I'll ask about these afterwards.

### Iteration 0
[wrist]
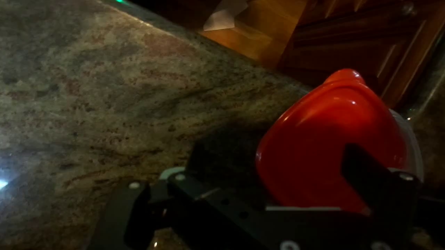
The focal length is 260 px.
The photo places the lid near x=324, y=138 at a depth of 29.2 cm.

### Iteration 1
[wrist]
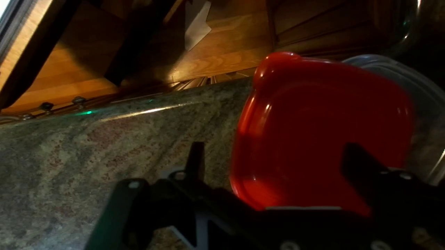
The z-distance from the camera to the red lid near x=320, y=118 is 24.0 cm.

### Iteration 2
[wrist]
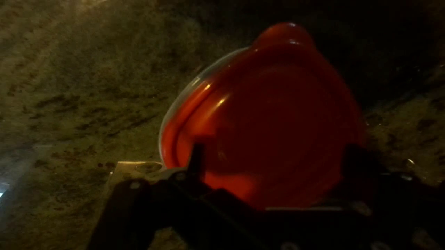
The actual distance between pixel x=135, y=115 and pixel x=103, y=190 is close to 11.1 cm.
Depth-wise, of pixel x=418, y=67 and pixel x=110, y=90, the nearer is pixel x=110, y=90.
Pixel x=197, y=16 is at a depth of 25.2 cm.
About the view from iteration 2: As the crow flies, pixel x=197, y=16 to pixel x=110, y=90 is 11.8 cm.
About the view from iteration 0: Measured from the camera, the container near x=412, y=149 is 30.7 cm away.
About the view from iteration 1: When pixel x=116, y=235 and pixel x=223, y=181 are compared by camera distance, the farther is pixel x=223, y=181.
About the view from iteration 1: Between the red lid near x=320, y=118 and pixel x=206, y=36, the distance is 104.4 cm.
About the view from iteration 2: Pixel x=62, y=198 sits 31.3 cm from the camera.
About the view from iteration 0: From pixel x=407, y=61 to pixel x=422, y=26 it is 7.2 cm.
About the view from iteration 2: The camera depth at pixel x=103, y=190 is 31.8 cm.
